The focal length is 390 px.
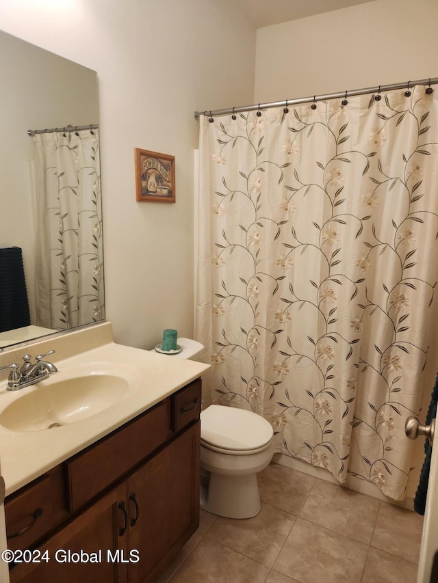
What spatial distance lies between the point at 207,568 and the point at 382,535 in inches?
33.1

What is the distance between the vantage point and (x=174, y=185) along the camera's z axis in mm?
2061

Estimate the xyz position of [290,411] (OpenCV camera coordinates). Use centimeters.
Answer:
(41, 69, 221)

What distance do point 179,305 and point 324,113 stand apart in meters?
1.25

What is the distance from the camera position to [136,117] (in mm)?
1801

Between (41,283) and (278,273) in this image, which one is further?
(278,273)

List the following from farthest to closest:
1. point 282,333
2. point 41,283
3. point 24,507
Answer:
point 282,333
point 41,283
point 24,507

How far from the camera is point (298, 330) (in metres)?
2.09

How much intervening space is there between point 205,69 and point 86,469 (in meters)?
2.10

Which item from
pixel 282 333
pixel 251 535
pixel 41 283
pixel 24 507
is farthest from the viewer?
pixel 282 333

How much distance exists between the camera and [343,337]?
1.95m

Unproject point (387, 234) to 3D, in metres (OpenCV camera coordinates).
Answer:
(0.79, -0.27, 1.81)

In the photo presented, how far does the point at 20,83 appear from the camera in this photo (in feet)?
4.35

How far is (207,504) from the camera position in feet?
6.41

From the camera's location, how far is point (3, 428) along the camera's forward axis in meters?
1.06

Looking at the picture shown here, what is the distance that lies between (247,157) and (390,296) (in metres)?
1.02

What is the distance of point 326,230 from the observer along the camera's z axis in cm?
193

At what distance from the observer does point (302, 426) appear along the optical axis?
2.19 m

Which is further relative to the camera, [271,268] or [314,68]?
[314,68]

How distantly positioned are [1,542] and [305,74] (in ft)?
9.18

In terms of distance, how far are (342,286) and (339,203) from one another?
41 cm

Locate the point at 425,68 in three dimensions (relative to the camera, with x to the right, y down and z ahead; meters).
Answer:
(1.17, -1.27, 2.20)

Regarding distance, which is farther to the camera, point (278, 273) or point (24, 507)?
point (278, 273)
